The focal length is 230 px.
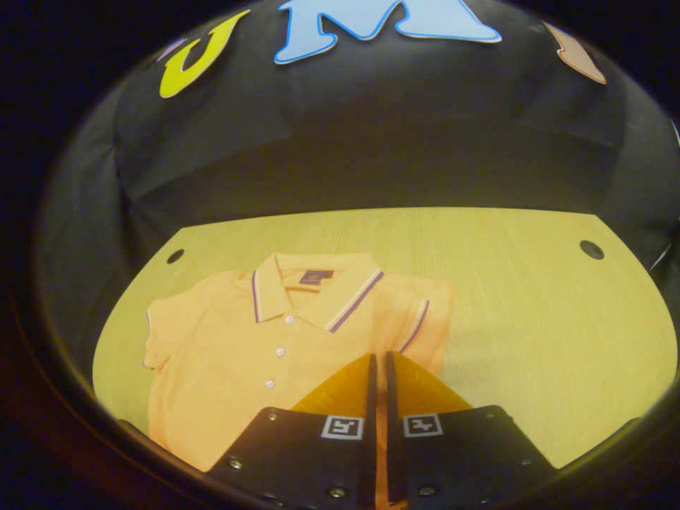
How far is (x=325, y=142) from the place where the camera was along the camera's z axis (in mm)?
322

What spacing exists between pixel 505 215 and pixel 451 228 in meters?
0.122

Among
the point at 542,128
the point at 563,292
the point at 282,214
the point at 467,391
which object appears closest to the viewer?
the point at 467,391

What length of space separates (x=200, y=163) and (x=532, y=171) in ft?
2.127

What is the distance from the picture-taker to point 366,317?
0.218 m

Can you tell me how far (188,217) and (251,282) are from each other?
1.252ft

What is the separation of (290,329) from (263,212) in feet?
1.064

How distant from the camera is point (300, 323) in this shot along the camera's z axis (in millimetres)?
224

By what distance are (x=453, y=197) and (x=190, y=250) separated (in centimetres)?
56.1

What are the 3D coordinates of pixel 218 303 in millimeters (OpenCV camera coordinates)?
(-163, 69, 261)

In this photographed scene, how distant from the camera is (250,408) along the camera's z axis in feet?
0.504

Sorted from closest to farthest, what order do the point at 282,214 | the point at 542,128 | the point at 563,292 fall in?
1. the point at 563,292
2. the point at 542,128
3. the point at 282,214

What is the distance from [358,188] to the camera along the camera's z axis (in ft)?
1.245

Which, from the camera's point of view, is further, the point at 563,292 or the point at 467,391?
the point at 563,292

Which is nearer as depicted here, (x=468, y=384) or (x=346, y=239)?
(x=468, y=384)

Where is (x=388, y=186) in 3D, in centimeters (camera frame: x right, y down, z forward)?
(7.9, -13.3, 36.4)

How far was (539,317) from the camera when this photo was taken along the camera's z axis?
159 mm

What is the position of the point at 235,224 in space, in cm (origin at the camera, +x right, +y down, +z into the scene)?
(-24.3, -8.0, 47.9)

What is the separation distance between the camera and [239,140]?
1.107 feet

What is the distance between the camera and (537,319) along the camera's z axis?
158 mm

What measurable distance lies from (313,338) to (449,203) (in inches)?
13.14

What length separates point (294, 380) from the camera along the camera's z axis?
17.4cm

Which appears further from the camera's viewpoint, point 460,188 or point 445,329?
point 460,188
